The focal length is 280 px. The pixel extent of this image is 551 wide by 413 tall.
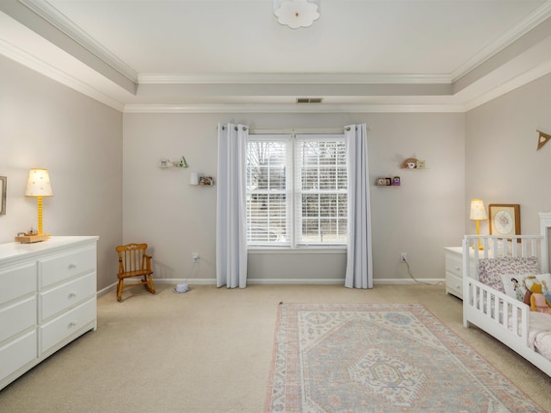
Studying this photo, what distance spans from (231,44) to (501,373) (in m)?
3.58

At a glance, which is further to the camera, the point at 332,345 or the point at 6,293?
the point at 332,345

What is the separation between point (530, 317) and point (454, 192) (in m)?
2.25

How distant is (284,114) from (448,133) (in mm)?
2383

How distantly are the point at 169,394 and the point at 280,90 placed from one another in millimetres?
3284

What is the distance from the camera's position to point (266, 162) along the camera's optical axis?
13.3 feet

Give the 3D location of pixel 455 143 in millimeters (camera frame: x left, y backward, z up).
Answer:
(-2600, -3893, 907)

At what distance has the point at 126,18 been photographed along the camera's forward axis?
2.47m

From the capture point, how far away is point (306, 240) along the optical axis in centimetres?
406

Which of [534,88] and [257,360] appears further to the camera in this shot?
[534,88]

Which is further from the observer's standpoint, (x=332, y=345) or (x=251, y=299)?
(x=251, y=299)

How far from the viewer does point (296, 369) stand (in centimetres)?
203

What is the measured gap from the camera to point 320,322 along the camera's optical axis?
2776mm

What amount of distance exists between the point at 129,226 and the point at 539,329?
457 cm

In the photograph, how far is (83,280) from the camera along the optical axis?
256 cm

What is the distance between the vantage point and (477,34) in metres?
2.54

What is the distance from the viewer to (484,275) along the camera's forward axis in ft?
8.22

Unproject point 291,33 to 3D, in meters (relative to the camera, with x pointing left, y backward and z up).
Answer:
(-0.16, -2.61, 1.63)

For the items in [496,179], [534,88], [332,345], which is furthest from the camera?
[496,179]

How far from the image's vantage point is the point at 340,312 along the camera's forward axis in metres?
2.99

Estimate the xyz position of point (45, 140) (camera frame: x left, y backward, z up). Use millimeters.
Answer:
(2295, -2915, 662)

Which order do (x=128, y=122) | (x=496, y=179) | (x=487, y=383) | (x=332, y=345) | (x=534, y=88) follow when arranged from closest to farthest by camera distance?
(x=487, y=383), (x=332, y=345), (x=534, y=88), (x=496, y=179), (x=128, y=122)

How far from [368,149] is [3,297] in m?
3.97
